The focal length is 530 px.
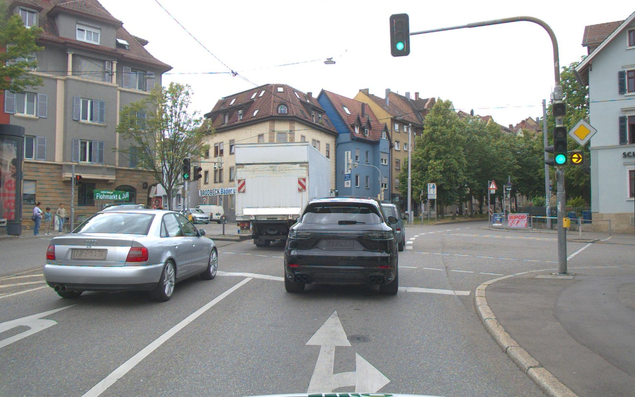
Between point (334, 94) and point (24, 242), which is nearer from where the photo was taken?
point (24, 242)

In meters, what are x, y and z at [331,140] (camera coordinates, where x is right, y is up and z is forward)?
(1.12, 6.77, 69.63)

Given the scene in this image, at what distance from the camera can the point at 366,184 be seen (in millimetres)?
72304

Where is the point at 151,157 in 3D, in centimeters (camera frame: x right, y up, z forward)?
(-1349, 286, 4207)

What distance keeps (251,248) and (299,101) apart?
48.1 m

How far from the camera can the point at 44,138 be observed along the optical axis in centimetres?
4187

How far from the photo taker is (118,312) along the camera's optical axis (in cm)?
725

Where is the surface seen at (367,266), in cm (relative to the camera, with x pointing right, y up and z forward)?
(71, -106, 831)

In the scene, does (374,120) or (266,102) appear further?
(374,120)

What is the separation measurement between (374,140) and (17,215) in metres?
53.9

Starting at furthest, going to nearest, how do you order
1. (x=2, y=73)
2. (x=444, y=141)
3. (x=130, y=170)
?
(x=444, y=141) → (x=130, y=170) → (x=2, y=73)

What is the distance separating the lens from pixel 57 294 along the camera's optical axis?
24.0 feet

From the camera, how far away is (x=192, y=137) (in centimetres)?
4594

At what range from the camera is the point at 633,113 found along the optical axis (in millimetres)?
36240

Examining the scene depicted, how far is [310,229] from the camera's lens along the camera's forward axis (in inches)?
330

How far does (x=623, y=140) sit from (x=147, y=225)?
36916 millimetres

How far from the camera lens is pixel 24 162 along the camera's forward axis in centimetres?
2474

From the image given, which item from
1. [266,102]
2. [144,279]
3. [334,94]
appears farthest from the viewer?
[334,94]

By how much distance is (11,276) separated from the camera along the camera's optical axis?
10599 mm

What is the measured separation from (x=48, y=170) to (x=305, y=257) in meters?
39.8

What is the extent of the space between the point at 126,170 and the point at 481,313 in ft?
143

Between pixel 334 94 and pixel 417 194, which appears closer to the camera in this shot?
pixel 417 194

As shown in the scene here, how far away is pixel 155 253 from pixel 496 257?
1157 centimetres
